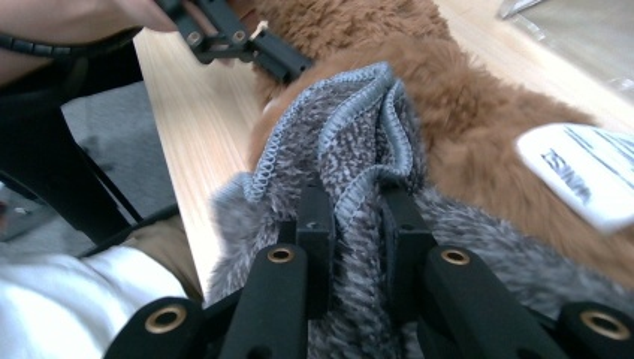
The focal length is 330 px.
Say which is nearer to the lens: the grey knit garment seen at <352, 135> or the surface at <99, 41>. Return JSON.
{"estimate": "grey knit garment seen at <352, 135>"}
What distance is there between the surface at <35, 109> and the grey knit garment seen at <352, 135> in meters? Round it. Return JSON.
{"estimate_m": 0.33}
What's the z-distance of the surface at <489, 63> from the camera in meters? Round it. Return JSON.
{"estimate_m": 0.28}
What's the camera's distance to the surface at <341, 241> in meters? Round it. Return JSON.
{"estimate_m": 0.09}
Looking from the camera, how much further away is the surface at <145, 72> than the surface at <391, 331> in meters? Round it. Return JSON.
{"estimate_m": 0.29}
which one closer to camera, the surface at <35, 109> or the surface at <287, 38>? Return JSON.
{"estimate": "surface at <287, 38>"}
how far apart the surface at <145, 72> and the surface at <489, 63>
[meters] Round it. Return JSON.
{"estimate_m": 0.36}
